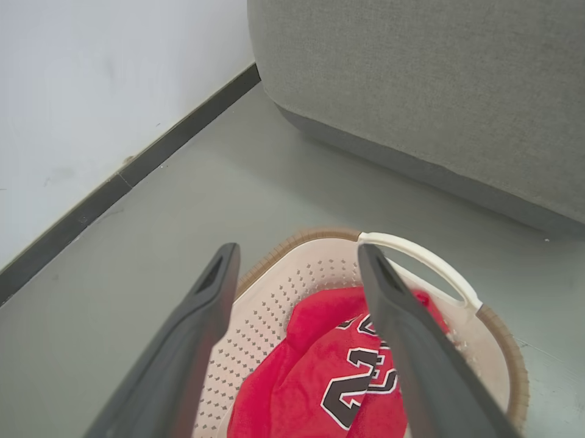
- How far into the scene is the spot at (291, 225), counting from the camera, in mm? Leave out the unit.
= 496
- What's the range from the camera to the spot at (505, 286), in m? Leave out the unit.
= 0.379
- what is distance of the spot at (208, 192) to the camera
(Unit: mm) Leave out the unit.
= 572
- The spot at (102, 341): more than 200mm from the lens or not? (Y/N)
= Y.
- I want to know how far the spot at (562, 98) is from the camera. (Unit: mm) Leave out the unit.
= 228
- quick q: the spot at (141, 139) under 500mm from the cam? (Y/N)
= N.
